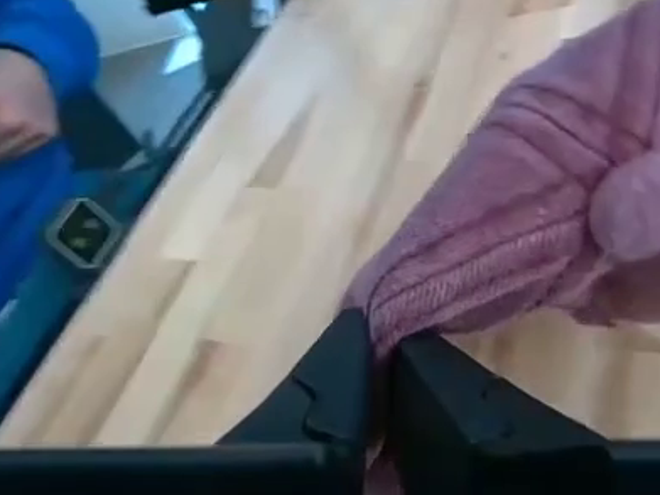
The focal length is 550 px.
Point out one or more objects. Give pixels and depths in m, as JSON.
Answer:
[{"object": "top button", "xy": [643, 200], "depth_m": 0.088}]

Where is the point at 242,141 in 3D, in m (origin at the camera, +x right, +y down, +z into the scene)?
(-0.078, -0.094, 0.483)

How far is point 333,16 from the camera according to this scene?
0.562 meters

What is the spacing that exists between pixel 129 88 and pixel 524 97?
11.941ft

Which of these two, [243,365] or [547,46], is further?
[547,46]

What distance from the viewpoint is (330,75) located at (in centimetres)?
48.8

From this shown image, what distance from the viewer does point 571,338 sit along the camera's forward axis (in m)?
0.250

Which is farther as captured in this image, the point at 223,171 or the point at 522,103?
the point at 223,171

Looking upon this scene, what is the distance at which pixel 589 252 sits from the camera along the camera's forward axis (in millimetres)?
96

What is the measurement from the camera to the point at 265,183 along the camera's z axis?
42.8 centimetres

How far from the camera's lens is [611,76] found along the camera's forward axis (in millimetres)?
92

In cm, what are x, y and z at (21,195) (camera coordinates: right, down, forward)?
(-34.8, -5.9, 61.0)

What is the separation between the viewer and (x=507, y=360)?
257 mm

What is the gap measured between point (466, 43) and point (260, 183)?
0.198m

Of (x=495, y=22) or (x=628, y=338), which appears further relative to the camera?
(x=495, y=22)

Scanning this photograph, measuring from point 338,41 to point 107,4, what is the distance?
3434 millimetres

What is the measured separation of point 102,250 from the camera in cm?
44.1

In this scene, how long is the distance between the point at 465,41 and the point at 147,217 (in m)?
0.301
